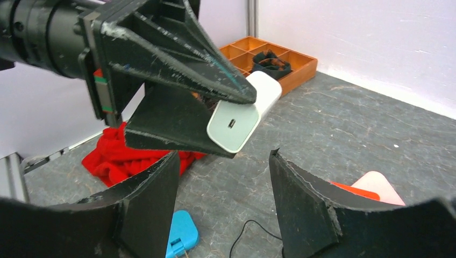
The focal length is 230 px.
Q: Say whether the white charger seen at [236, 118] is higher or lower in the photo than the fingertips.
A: The white charger seen at [236, 118] is higher in the photo.
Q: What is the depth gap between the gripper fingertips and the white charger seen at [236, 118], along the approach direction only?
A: Projected onto the approach axis, the distance from the fingertips to the white charger seen at [236, 118] comes to 1.3 cm.
